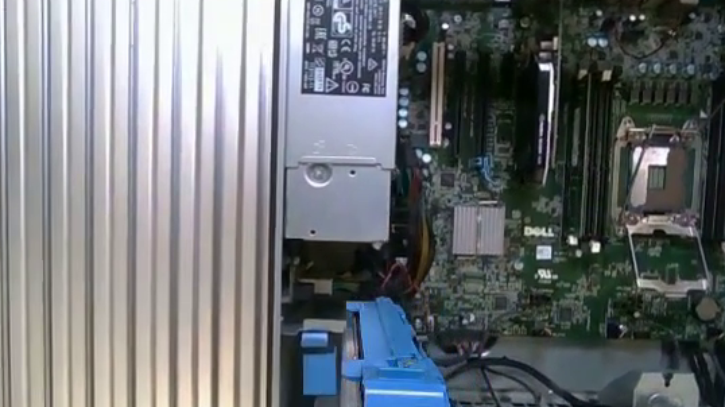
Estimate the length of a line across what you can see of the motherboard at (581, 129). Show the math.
Actual size ≈ 29.0 cm
Edges: (572, 337), (588, 2)
Size in the image = √((588 - 572)² + (337 - 2)²) = 335 px
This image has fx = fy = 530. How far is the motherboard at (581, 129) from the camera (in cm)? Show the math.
Depth = focal length × actual size / size in the image = 530 × 29.0 / 335 = 45.9 cm
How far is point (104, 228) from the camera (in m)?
0.487
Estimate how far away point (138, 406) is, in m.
0.499
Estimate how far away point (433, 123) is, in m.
0.446
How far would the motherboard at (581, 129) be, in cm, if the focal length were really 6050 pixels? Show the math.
Depth = focal length × actual size / size in the image = 6050 × 29.0 / 335 = 523.7 cm
